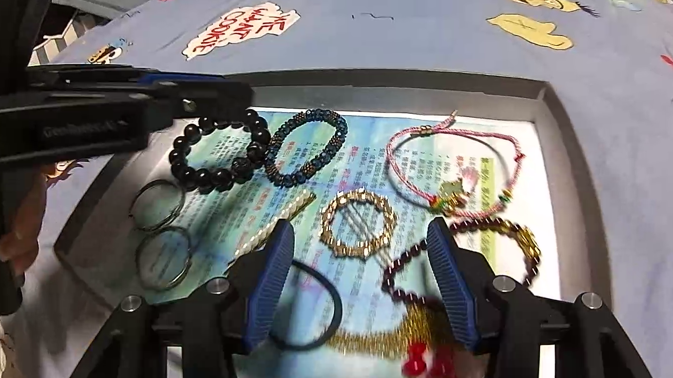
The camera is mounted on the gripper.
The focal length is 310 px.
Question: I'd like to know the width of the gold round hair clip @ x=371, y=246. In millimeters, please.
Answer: 40 millimeters

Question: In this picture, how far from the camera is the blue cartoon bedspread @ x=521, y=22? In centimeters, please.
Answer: 30.1 centimeters

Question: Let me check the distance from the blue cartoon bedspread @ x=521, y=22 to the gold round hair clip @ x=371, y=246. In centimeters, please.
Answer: 31.1 centimeters

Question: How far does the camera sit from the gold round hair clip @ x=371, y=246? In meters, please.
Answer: 0.148 meters

